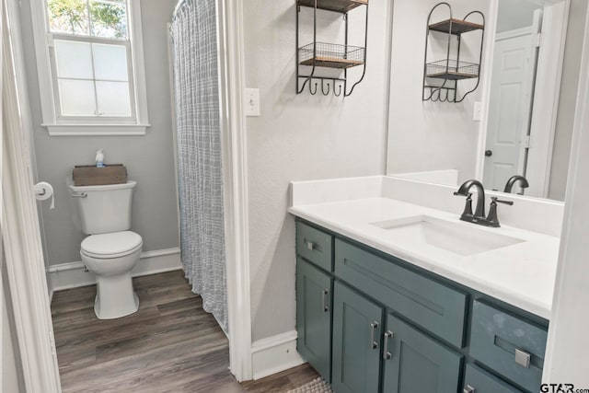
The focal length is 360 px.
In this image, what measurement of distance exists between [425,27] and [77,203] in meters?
2.49

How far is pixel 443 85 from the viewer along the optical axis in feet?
5.82

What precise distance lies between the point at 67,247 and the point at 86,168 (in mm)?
664

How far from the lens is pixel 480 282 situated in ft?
2.90

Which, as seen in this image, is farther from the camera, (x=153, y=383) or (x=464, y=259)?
(x=153, y=383)

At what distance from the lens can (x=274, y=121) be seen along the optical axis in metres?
1.68

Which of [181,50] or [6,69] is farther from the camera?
[181,50]

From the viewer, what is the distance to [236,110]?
1567 mm

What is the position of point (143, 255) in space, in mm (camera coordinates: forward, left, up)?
(2977, 1251, -487)

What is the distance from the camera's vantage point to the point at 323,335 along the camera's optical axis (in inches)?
64.5

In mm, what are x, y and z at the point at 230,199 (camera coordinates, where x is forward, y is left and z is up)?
(1663, 295, -13)

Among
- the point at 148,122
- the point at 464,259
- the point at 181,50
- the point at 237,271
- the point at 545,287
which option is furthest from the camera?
the point at 148,122

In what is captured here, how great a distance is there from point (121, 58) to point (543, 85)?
2.73 metres

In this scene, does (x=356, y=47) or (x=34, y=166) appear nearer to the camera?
(x=356, y=47)

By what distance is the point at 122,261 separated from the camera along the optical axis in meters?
2.30

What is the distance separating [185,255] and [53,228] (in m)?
0.97

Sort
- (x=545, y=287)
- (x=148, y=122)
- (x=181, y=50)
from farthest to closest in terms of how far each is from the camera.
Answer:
(x=148, y=122)
(x=181, y=50)
(x=545, y=287)

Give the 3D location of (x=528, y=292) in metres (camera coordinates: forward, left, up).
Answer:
(0.82, -0.53, -0.22)

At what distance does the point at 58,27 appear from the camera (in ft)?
8.33

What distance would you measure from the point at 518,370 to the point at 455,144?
1.09 metres

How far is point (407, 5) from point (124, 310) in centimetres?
250

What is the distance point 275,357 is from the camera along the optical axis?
1864 millimetres

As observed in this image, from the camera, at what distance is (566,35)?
1.17 meters
